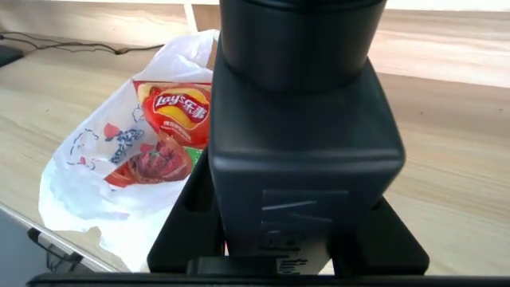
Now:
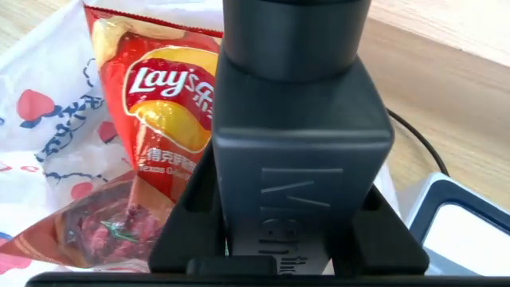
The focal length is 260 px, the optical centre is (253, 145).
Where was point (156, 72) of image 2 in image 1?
[163, 100]
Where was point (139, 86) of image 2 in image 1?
[156, 106]
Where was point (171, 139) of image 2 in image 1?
[169, 122]
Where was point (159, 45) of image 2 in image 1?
[164, 91]
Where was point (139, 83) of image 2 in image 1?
[156, 105]
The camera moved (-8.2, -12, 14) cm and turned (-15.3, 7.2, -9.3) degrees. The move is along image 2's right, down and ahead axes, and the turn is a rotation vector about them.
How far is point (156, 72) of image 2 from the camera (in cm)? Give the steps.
Match in image 1: (163, 100)
Lens distortion: small
Corrected for the turn = (163, 100) rotated by (15.3, -7.2, 9.3) degrees = (129, -1)
Parallax in y = -1 − 72 = -73 px
Pixels from centre = -1 − 145 = -146 px
Depth = (focal length × move down − pixels from centre × move ahead) / parallax = (260 × (-12) − (-146) × 14) / (-73) = (-3120 − (-2044)) / (-73) = -1076 / (-73) = 14.7 cm
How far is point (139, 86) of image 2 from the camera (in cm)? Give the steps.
Match in image 1: (156, 106)
Lens distortion: small
Corrected for the turn = (156, 106) rotated by (15.3, -7.2, 9.3) degrees = (121, 4)
Parallax in y = 4 − 86 = -82 px
Pixels from centre = 4 − 145 = -141 px
Depth = (focal length × move down − pixels from centre × move ahead) / parallax = (260 × (-12) − (-141) × 14) / (-82) = (-3120 − (-1974)) / (-82) = -1146 / (-82) = 14.0 cm
